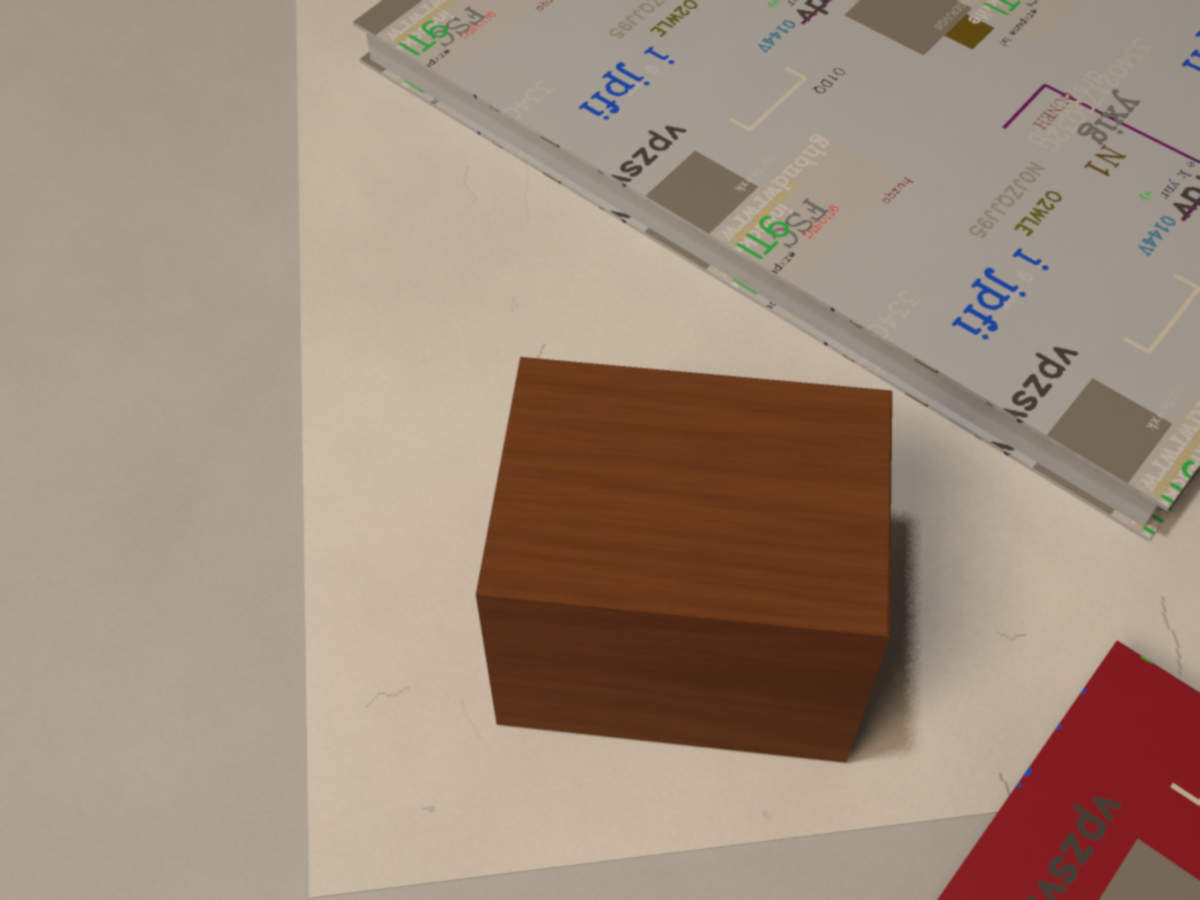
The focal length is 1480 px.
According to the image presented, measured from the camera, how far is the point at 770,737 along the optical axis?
23.3 cm

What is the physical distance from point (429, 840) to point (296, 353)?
0.333ft

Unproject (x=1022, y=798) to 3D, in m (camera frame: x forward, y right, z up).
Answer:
(0.221, 0.063, -0.052)

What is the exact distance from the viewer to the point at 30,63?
13.07 inches

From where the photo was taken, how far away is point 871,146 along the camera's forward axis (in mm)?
299

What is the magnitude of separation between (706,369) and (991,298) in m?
0.055

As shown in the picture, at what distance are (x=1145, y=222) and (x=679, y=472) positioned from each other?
0.419ft

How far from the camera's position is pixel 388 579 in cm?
25.8

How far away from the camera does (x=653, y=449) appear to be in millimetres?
218

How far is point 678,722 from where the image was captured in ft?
0.763

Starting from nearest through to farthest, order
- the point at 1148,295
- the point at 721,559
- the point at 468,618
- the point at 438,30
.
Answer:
the point at 721,559 → the point at 468,618 → the point at 1148,295 → the point at 438,30

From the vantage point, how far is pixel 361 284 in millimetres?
295

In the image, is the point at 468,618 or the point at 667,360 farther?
the point at 667,360

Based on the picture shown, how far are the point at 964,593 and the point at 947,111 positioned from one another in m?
0.107

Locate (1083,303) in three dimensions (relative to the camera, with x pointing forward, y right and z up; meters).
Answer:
(0.276, 0.090, 0.027)

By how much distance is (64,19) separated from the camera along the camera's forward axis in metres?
0.340

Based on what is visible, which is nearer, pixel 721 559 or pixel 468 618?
pixel 721 559

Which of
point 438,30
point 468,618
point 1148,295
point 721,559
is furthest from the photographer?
point 438,30

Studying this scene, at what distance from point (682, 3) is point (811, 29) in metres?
0.029

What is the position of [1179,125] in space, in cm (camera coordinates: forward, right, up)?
(30.2, 11.8, 6.6)

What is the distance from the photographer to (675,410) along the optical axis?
222 millimetres

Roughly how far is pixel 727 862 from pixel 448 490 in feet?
0.272

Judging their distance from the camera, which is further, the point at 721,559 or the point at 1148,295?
the point at 1148,295
